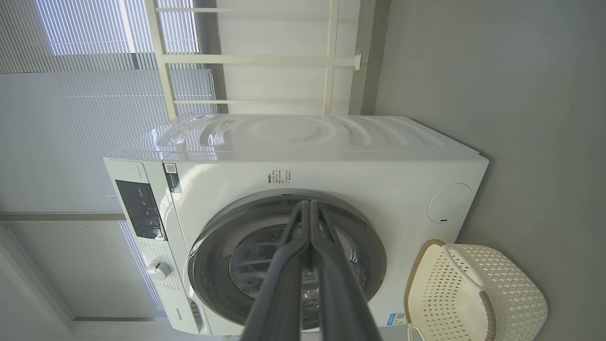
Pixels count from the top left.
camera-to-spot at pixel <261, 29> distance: 1003 millimeters
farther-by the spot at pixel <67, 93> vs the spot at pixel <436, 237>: 520 millimeters
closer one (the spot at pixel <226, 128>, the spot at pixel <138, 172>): the spot at pixel <138, 172>
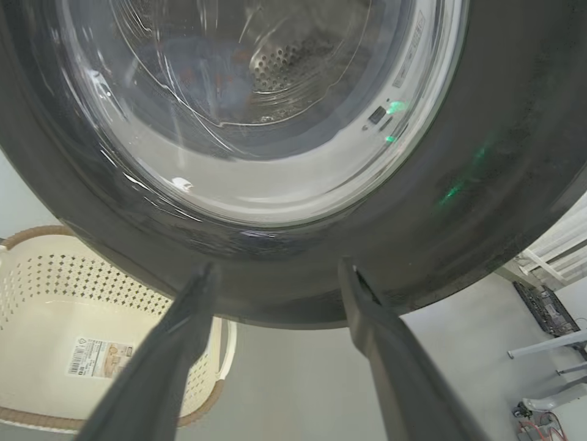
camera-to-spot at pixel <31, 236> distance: 335 millimeters
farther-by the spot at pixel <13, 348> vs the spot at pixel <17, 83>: 151 millimeters
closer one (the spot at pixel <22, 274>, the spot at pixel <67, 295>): the spot at pixel <22, 274>
